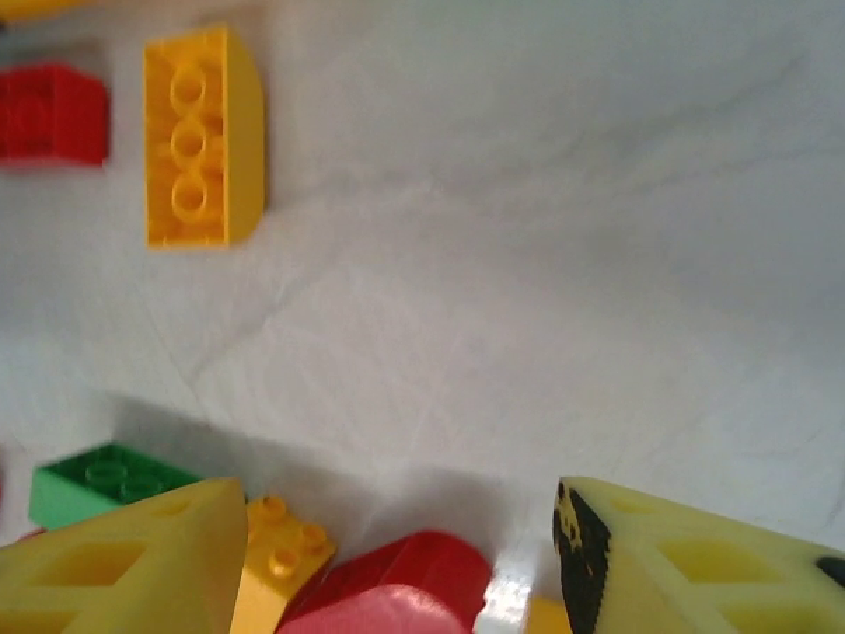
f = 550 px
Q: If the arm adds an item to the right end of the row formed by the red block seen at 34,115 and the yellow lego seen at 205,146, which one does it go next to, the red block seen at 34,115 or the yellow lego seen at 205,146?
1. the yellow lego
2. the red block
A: 1
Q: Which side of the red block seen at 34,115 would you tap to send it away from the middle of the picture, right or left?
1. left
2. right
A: 2
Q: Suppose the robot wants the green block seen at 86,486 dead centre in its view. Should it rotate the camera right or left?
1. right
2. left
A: 2
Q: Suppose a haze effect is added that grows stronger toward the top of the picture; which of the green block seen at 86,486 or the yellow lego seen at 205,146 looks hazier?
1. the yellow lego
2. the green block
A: 1
